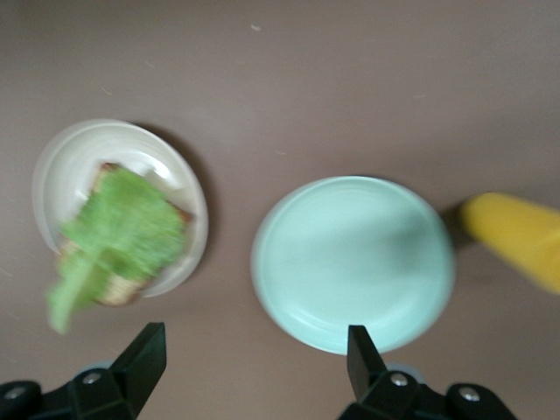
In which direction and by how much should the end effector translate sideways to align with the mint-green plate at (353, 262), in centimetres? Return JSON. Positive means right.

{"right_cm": 9.1}

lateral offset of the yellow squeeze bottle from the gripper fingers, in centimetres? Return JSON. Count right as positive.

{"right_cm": 17.9}

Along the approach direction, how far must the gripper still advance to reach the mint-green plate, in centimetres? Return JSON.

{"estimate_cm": 20.3}

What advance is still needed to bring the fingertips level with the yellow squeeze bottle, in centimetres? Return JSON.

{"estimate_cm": 7.8}

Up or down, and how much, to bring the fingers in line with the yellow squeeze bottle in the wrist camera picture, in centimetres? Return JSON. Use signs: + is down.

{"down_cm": -3.2}

